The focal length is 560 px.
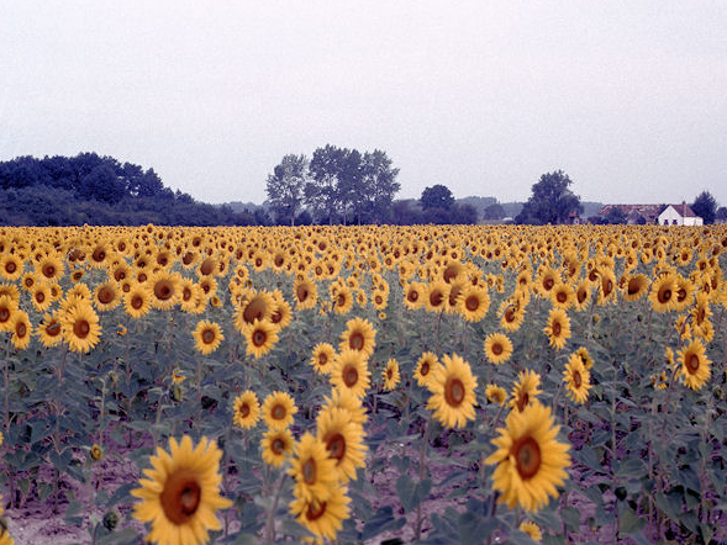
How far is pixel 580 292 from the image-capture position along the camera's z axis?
711 centimetres

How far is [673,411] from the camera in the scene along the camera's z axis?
4611 millimetres

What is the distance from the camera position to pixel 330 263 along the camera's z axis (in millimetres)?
10868

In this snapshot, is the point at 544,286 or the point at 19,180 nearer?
the point at 544,286

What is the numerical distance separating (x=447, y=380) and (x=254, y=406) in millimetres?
1719

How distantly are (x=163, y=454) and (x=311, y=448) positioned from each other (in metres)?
0.51

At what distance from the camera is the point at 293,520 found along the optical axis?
202cm

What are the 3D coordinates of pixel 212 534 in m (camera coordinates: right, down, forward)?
(-0.92, 1.60, 3.43)

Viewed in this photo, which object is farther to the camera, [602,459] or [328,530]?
[602,459]

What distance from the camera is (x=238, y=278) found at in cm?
882

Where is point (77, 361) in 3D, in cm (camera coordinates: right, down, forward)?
(-295, 92, 580)

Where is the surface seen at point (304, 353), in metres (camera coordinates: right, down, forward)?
(-0.69, 0.95, 6.53)

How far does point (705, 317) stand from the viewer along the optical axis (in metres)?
5.59

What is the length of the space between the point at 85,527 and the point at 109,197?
74795 millimetres

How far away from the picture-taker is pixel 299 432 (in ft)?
21.3

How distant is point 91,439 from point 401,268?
5.95 meters

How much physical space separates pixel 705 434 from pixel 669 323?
13.0 ft

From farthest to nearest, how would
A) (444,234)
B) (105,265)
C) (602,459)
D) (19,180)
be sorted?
(19,180)
(444,234)
(105,265)
(602,459)

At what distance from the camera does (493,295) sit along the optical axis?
32.5 ft

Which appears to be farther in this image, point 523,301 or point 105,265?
point 105,265

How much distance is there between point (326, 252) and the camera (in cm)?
1299

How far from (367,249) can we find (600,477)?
10.0m

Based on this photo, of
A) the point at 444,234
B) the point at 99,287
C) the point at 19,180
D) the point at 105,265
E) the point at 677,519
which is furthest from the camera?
the point at 19,180
